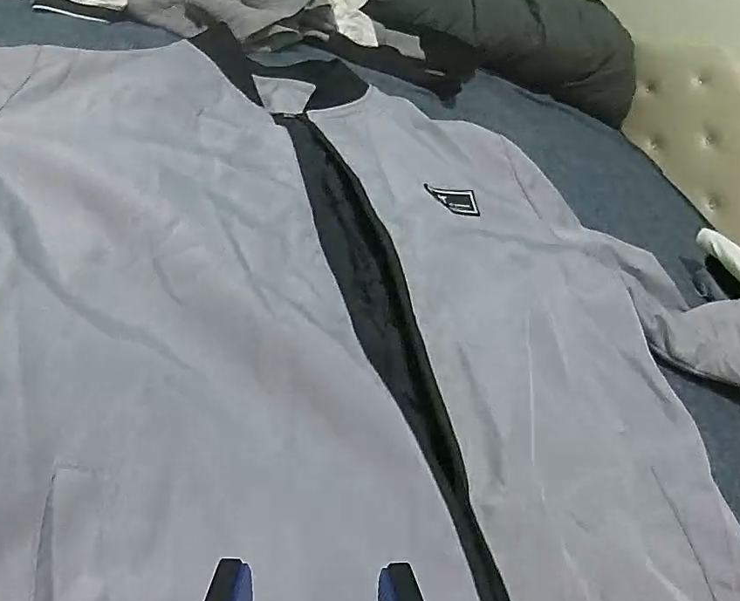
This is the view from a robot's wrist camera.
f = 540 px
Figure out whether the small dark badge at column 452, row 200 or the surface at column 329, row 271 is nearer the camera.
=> surface at column 329, row 271
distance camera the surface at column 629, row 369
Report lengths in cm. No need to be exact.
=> 35
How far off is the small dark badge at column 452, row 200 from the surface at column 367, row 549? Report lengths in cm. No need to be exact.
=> 29
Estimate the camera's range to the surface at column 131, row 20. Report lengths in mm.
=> 507
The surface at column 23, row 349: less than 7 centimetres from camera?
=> No
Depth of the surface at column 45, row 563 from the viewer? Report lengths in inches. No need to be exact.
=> 5
